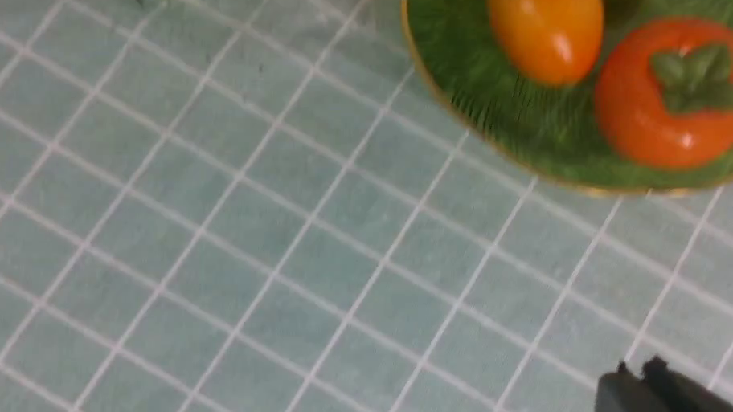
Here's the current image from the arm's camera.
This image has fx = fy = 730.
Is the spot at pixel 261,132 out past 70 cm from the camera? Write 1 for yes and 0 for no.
0
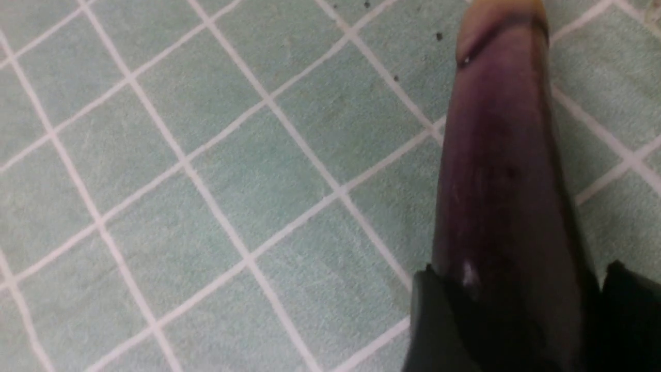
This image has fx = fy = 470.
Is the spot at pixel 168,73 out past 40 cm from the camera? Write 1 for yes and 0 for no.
0
